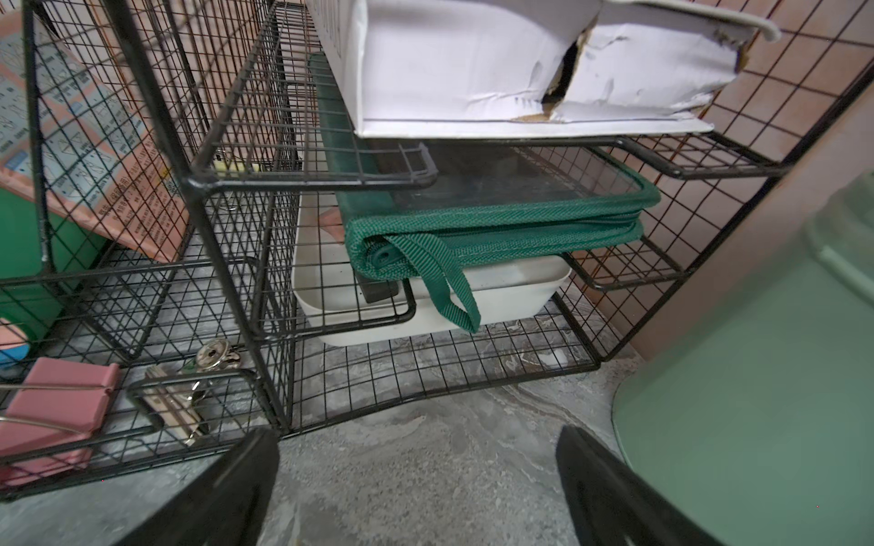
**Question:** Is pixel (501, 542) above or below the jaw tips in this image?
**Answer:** Below

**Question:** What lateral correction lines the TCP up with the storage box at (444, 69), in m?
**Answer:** Right: 0.006 m

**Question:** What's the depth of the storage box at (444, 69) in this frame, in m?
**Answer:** 0.101 m

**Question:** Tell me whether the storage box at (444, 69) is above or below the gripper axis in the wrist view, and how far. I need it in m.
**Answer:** Up: 0.098 m

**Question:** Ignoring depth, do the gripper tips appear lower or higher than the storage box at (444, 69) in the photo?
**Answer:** Lower

